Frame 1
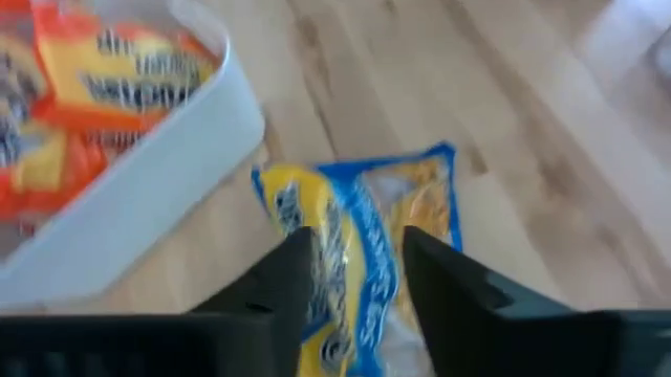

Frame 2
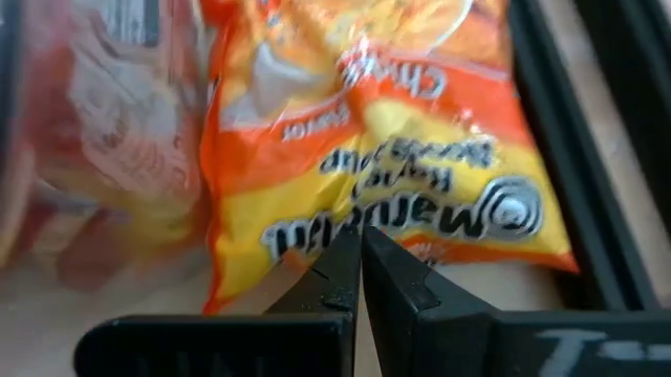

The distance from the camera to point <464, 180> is 11 cm.
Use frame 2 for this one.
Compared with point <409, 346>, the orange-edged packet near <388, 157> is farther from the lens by 5 cm.
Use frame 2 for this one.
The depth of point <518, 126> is 13 cm.
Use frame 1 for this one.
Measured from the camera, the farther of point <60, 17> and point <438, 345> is point <60, 17>.
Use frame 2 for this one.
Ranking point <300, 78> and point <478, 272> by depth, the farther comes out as point <478, 272>.
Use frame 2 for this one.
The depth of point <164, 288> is 13 cm.
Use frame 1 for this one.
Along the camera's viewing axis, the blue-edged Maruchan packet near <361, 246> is 18 cm out.
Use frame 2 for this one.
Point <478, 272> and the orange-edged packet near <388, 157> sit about 7 cm from each other.
